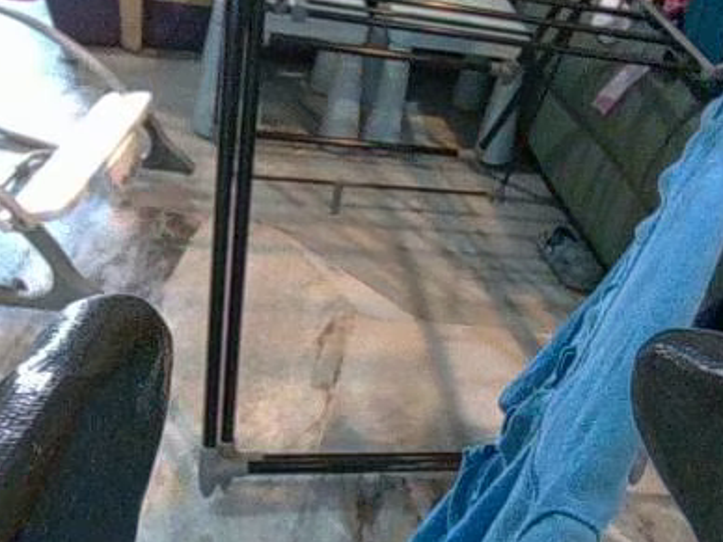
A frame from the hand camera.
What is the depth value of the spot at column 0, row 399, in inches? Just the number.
2.8

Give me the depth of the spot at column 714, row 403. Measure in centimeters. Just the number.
8.5

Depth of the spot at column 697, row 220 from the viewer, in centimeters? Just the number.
18.5

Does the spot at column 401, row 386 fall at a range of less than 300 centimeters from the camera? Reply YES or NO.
YES

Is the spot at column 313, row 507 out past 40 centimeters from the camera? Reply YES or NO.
YES

